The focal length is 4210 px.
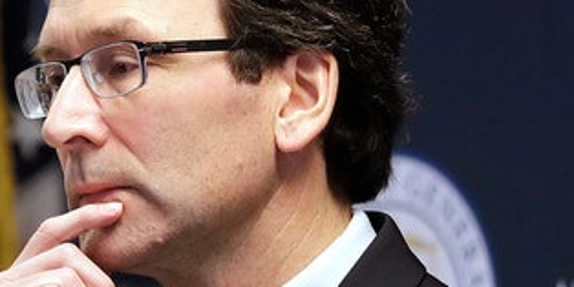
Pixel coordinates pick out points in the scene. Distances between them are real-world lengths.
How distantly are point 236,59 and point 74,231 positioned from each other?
257 mm

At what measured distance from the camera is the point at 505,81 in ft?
21.9

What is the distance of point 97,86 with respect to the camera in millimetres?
4514

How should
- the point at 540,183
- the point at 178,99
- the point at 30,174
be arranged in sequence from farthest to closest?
the point at 30,174, the point at 540,183, the point at 178,99

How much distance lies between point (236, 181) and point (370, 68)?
361 millimetres

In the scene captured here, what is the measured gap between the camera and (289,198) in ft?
15.5

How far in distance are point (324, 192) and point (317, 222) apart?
64 millimetres

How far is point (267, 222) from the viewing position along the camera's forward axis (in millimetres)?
4681

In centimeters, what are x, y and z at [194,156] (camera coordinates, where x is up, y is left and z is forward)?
(-1, 10, 452)

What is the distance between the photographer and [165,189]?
14.8ft

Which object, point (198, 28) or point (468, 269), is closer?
point (198, 28)

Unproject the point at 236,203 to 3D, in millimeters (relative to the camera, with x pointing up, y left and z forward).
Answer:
(-66, 55, 4602)

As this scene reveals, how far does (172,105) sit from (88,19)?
131 mm

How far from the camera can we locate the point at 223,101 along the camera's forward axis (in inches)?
179

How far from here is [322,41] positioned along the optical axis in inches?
185

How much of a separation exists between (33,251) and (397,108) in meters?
0.49

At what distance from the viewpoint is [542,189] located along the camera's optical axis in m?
6.52

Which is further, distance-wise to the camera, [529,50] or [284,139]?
[529,50]

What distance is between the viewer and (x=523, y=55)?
6.61 metres

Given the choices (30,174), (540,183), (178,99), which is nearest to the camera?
(178,99)

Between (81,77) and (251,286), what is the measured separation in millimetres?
330

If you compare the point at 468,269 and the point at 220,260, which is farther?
the point at 468,269

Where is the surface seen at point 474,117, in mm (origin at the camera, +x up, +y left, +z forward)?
(41, -302, 6776)
